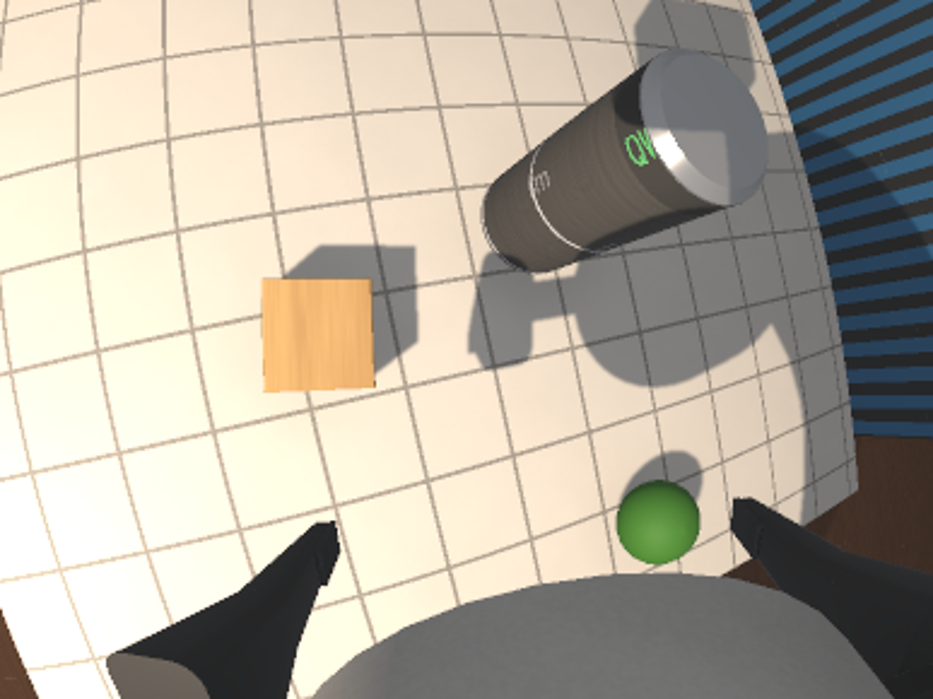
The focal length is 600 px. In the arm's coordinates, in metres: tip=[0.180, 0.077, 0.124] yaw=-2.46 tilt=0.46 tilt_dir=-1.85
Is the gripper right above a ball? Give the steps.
Ball: at (659, 521)
Where the gripper would land: (405, 464)
Error right in the picture ~ 0.107 m
Error up in the picture ~ -0.034 m
Picture right, in the arm's axes = (cos(yaw), sin(yaw)) = (cos(-2.46), sin(-2.46)) = (-0.777, -0.630)
Picture up, in the arm's axes = (-sin(yaw), cos(yaw)) = (0.630, -0.777)
Move = error right * picture right + error up * picture up = 0.107 * (-0.777, -0.630) + (-0.034) * (0.630, -0.777) = (-0.105, -0.041) m
Target = tip + move = (0.180, 0.077) + (-0.105, -0.041) = (0.075, 0.036) m
Length of the move = sqrt((-0.105)**2 + (-0.041)**2) = 0.113 m
Lined up (within 0.02 m)? 0.113 >= 0.02, so no
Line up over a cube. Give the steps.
Cube: at (317, 333)
Where the gripper would land: (405, 464)
Error right in the picture ~ -0.040 m
Error up in the picture ~ 0.056 m
Picture right, in the arm's axes = (cos(yaw), sin(yaw)) = (cos(-2.46), sin(-2.46)) = (-0.777, -0.630)
Picture up, in the arm's axes = (-sin(yaw), cos(yaw)) = (0.630, -0.777)
Move = error right * picture right + error up * picture up = -0.040 * (-0.777, -0.630) + 0.056 * (0.630, -0.777) = (0.066, -0.018) m
Target = tip + move = (0.180, 0.077) + (0.066, -0.018) = (0.246, 0.059) m
Length of the move = sqrt(0.066**2 + (-0.018)**2) = 0.068 m
Lined up before moving (within 0.02 m)? 0.068 >= 0.02, so no
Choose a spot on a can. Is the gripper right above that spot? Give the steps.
Can: at (630, 165)
Where the gripper would land: (405, 464)
Error right in the picture ~ 0.042 m
Error up in the picture ~ 0.098 m
Picture right, in the arm's axes = (cos(yaw), sin(yaw)) = (cos(-2.46), sin(-2.46)) = (-0.777, -0.630)
Picture up, in the arm's axes = (-sin(yaw), cos(yaw)) = (0.630, -0.777)
Move = error right * picture right + error up * picture up = 0.042 * (-0.777, -0.630) + 0.098 * (0.630, -0.777) = (0.029, -0.103) m
Target = tip + move = (0.180, 0.077) + (0.029, -0.103) = (0.209, -0.026) m
Length of the move = sqrt(0.029**2 + (-0.103)**2) = 0.107 m
Lined up (within 0.02 m)? 0.107 >= 0.02, so no
